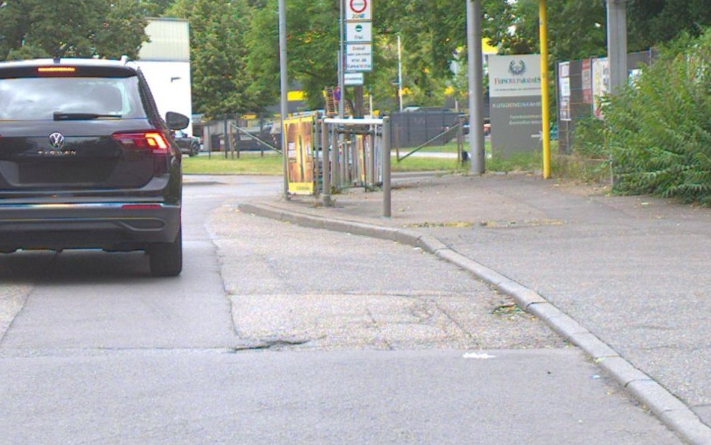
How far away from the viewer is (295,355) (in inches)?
542

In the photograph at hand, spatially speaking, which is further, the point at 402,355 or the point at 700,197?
the point at 700,197

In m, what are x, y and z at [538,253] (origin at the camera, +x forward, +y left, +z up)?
(20.46, -1.43, -0.24)

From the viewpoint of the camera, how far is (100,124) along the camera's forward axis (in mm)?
18003

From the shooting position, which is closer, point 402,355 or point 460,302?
point 402,355

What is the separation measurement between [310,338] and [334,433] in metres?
3.64

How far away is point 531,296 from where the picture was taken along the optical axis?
17.3 metres

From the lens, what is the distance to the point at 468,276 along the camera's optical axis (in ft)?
62.8

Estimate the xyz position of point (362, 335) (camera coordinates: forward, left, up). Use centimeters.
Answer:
(1476, -4, -63)

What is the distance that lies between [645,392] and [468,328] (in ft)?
9.91

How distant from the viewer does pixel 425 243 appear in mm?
22565

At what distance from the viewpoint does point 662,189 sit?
2756cm

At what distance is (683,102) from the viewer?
84.4ft

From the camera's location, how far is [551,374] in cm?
1280

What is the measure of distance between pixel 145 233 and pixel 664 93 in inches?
380

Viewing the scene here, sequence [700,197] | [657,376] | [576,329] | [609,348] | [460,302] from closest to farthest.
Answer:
[657,376] → [609,348] → [576,329] → [460,302] → [700,197]

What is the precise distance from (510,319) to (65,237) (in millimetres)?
3831

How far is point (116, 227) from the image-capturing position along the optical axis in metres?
18.0

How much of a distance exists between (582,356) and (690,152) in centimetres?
1161

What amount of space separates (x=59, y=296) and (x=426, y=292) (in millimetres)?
2502

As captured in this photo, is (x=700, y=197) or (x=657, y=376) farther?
(x=700, y=197)

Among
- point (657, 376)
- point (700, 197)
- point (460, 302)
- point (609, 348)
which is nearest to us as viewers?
point (657, 376)

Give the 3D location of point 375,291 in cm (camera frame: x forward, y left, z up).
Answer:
(1784, -13, -47)
